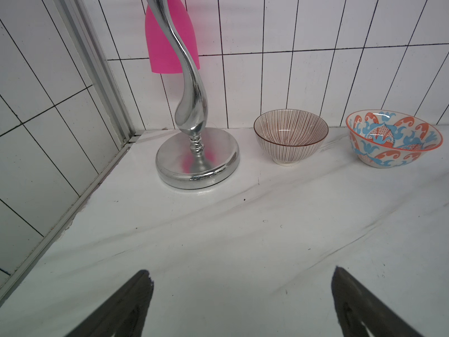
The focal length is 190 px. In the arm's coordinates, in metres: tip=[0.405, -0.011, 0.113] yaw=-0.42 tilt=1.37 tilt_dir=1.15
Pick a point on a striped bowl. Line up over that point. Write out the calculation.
Striped bowl: at (291, 137)
Going straight down, the gripper lands at: (238, 334)
Offset right in the image ≈ 0.102 m
Offset up in the image ≈ 0.254 m
Image right, in the arm's axes = (cos(yaw), sin(yaw)) = (cos(-0.42), sin(-0.42)) = (0.913, -0.408)
Image up, in the arm's axes = (-sin(yaw), cos(yaw)) = (0.408, 0.913)
Move = offset right * image right + offset up * image up = 0.102 * (0.913, -0.408) + 0.254 * (0.408, 0.913) = (0.197, 0.190) m
Goal = tip + move = (0.405, -0.011) + (0.197, 0.190) = (0.602, 0.179) m
Distance to move = sqrt(0.197^2 + 0.190^2) = 0.274 m
Lined up before moving (within 0.02 m)? 0.274 >= 0.02, so no
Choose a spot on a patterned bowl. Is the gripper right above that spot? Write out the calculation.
Patterned bowl: at (394, 140)
Going straight down, the gripper lands at: (238, 334)
Offset right in the image ≈ 0.274 m
Offset up in the image ≈ 0.236 m
Image right, in the arm's axes = (cos(yaw), sin(yaw)) = (cos(-0.42), sin(-0.42)) = (0.913, -0.408)
Image up, in the arm's axes = (-sin(yaw), cos(yaw)) = (0.408, 0.913)
Move = offset right * image right + offset up * image up = 0.274 * (0.913, -0.408) + 0.236 * (0.408, 0.913) = (0.346, 0.104) m
Goal = tip + move = (0.405, -0.011) + (0.346, 0.104) = (0.751, 0.093) m
Distance to move = sqrt(0.346^2 + 0.104^2) = 0.361 m
Lined up (within 0.02 m)? 0.361 >= 0.02, so no
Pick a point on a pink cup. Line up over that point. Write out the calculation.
Pink cup: at (185, 28)
Going straight down, the gripper lands at: (238, 334)
Offset right in the image ≈ -0.073 m
Offset up in the image ≈ 0.338 m
Image right, in the arm's axes = (cos(yaw), sin(yaw)) = (cos(-0.42), sin(-0.42)) = (0.913, -0.408)
Image up, in the arm's axes = (-sin(yaw), cos(yaw)) = (0.408, 0.913)
Move = offset right * image right + offset up * image up = -0.073 * (0.913, -0.408) + 0.338 * (0.408, 0.913) = (0.071, 0.338) m
Goal = tip + move = (0.405, -0.011) + (0.071, 0.338) = (0.476, 0.327) m
Distance to move = sqrt(0.071^2 + 0.338^2) = 0.345 m
Lined up before moving (within 0.02 m)? 0.345 >= 0.02, so no
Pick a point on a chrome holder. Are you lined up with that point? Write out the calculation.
Chrome holder: at (197, 157)
Going straight down, the gripper lands at: (238, 334)
Offset right in the image ≈ -0.060 m
Offset up in the image ≈ 0.212 m
Image right, in the arm's axes = (cos(yaw), sin(yaw)) = (cos(-0.42), sin(-0.42)) = (0.913, -0.408)
Image up, in the arm's axes = (-sin(yaw), cos(yaw)) = (0.408, 0.913)
Move = offset right * image right + offset up * image up = -0.060 * (0.913, -0.408) + 0.212 * (0.408, 0.913) = (0.032, 0.218) m
Goal = tip + move = (0.405, -0.011) + (0.032, 0.218) = (0.437, 0.207) m
Distance to move = sqrt(0.032^2 + 0.218^2) = 0.220 m
Lined up (within 0.02 m)? 0.220 >= 0.02, so no
